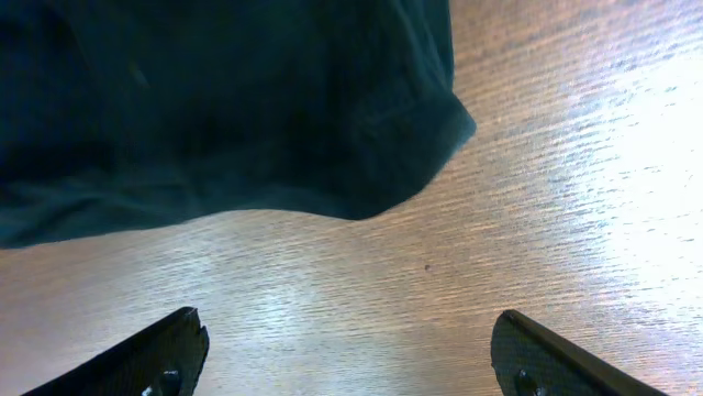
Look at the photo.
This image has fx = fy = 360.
does the gripper's pointing line pass within 30mm of the garment at <191, 109>
Write 1 for yes and 0 for no.
0
Does the TCP fall short of the garment at <191, 109> after 34mm along its heading? Write 1 for yes and 0 for no.
1
